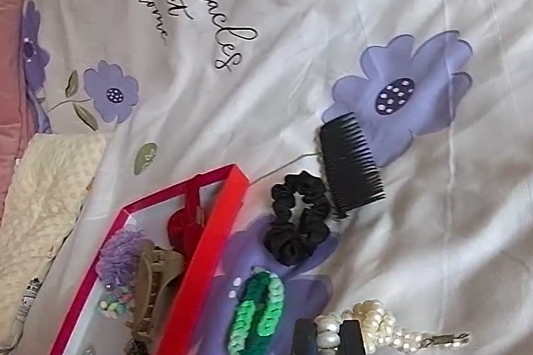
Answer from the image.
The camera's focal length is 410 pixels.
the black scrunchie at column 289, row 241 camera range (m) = 0.315
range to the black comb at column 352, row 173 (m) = 0.354
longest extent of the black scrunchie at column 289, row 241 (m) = 0.079
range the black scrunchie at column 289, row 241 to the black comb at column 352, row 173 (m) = 0.087
